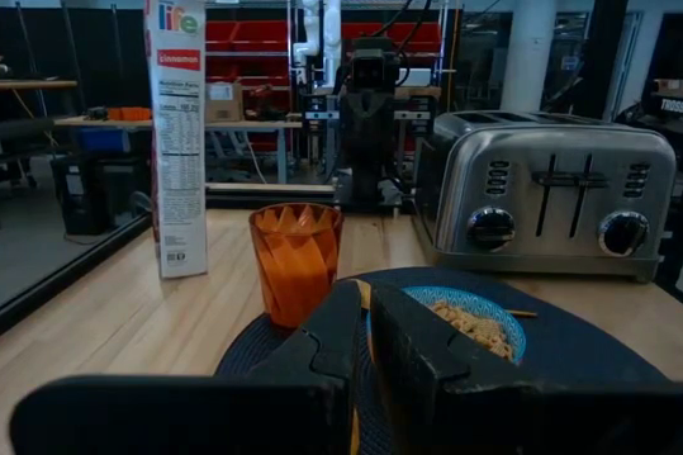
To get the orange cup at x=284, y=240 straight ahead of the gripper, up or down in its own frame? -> For pointing at the orange cup at x=284, y=240, the required vertical shift in gripper coordinates is down.
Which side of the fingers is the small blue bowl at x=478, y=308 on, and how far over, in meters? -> 0.12 meters to the right.
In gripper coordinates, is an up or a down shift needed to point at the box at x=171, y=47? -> In the gripper's frame, the vertical direction toward the box at x=171, y=47 is up.
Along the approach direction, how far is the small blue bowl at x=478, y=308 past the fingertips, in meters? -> Around 0.22 meters forward.
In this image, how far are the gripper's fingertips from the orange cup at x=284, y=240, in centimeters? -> The fingertips are 26 centimeters from the orange cup at x=284, y=240.
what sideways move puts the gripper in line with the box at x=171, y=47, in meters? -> Estimate: 0.18 meters to the left.
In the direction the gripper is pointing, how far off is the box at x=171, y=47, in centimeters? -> Around 36 centimeters forward.
